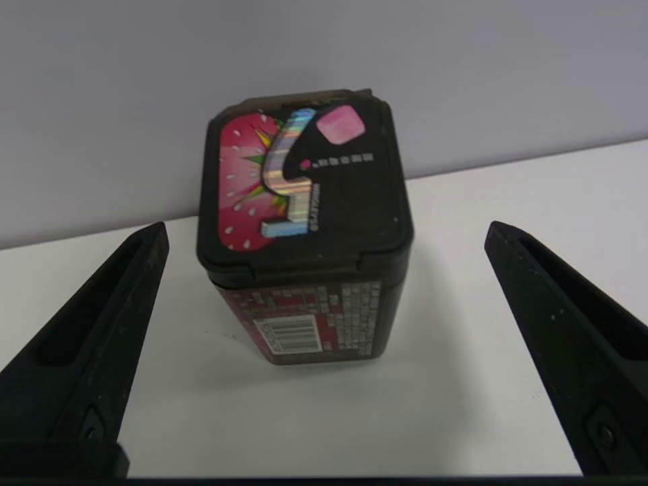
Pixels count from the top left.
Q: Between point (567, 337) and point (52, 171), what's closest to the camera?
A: point (567, 337)
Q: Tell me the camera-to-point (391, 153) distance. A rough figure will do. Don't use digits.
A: nine centimetres
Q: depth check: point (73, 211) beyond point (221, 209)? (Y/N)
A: Y
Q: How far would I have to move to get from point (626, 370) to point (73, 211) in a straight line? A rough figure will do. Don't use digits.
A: eighteen centimetres
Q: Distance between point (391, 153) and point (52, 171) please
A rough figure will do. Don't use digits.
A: thirteen centimetres
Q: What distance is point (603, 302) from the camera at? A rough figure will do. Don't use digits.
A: nine centimetres
